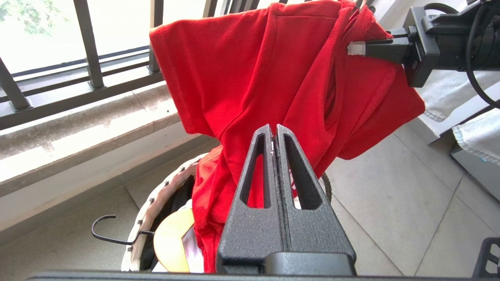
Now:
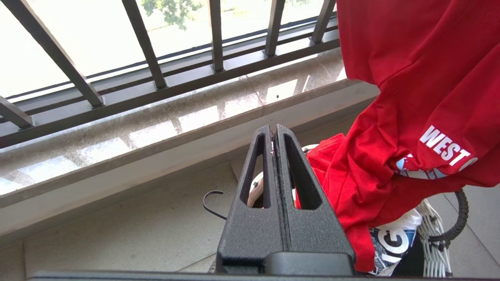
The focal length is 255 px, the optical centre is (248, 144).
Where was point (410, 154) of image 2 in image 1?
hidden
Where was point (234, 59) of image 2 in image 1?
[116, 75]
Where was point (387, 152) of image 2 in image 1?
hidden
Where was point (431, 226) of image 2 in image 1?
hidden
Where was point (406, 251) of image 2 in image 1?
hidden
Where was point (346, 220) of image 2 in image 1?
hidden
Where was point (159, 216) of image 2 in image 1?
[36, 264]
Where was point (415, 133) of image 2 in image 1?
hidden
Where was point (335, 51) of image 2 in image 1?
hidden
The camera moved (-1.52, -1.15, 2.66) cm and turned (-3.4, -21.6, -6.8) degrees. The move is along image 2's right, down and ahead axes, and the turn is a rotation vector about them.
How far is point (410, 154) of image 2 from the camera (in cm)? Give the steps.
Same point in image 1: hidden, so can't triangulate
Depth by eye ≈ 36.5 cm
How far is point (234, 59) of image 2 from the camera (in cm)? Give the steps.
Same point in image 1: (116, 75)
Lens distortion: small
Without the rotation = (116, 75) rotated by (3.4, 21.6, 6.8) degrees = (230, 58)
Parallax in x = 230 - 234 = -4 px, too small to triangulate
Depth by eye ≈ 59.3 cm
